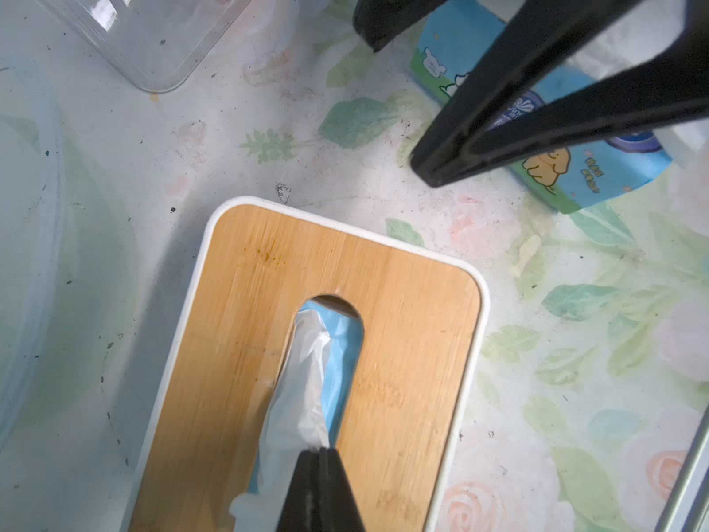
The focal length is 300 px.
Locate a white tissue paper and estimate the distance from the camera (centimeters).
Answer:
(301, 391), 10.6 centimeters

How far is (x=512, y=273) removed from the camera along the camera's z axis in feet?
0.680

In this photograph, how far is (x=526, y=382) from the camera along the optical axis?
20.3cm

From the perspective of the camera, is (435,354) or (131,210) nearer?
(435,354)

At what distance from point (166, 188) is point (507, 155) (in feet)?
0.625

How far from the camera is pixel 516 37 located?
0.071 m

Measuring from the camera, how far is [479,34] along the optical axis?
0.526 ft

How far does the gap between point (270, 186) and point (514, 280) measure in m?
0.169

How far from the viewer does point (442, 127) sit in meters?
0.089

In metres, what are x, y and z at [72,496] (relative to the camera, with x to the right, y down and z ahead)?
(-0.182, 0.139, 0.163)

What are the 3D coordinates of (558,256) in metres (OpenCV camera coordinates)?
(0.130, -0.005, 0.212)

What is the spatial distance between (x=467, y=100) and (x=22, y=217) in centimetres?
26.1

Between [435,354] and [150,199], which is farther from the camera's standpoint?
[150,199]

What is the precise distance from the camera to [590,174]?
0.176 metres

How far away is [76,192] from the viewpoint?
178mm

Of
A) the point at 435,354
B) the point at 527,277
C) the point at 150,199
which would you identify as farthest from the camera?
the point at 527,277

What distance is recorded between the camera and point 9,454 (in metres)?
0.160

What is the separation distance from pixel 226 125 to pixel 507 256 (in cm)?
20.0
